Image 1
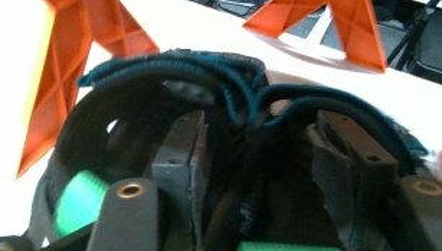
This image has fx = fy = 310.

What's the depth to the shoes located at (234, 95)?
119 millimetres

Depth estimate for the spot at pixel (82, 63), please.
183 millimetres

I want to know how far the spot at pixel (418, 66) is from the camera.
846 millimetres

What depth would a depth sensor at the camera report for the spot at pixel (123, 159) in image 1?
122 millimetres

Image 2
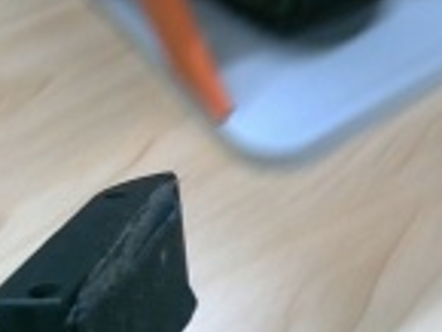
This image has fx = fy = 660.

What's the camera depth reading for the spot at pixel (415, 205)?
249 millimetres

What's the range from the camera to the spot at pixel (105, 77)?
321 millimetres

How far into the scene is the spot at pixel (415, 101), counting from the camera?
284 millimetres

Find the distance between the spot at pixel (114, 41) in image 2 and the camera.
337 millimetres

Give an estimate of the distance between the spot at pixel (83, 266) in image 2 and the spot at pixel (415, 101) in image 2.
230 millimetres

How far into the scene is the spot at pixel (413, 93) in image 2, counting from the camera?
283 millimetres

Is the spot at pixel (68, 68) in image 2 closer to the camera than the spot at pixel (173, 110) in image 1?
No

